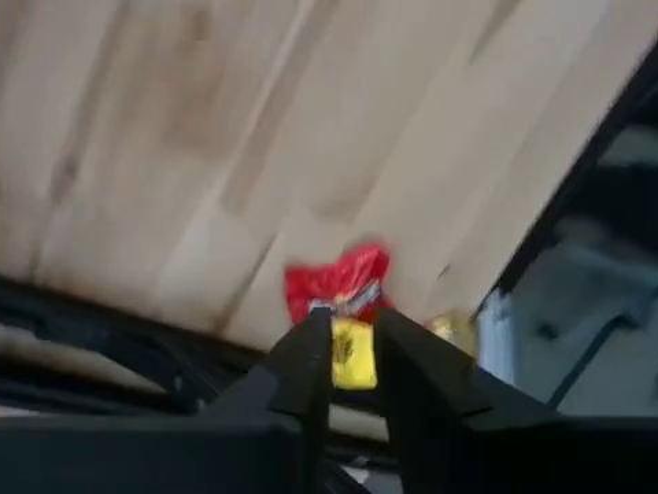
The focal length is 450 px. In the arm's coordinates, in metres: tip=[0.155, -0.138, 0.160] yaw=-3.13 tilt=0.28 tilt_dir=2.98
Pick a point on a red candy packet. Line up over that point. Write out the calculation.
Red candy packet: pixel (339, 286)
Going straight down, the gripper lands at: (251, 169)
Error right in the picture ~ 0.058 m
Error up in the picture ~ -0.089 m
Picture right, in the arm's axes = (cos(yaw), sin(yaw)) = (cos(-3.13), sin(-3.13)) = (-1.000, -0.012)
Picture up, in the arm's axes = (-sin(yaw), cos(yaw)) = (0.012, -1.000)
Move = error right * picture right + error up * picture up = 0.058 * (-1.000, -0.012) + (-0.089) * (0.012, -1.000) = (-0.059, 0.088) m
New position = tip + move = (0.155, -0.138) + (-0.059, 0.088) = (0.096, -0.050) m
Length of the move = sqrt((-0.059)**2 + 0.088**2) = 0.106 m
Lined up before moving (within 0.02 m)? 0.106 >= 0.02, so no
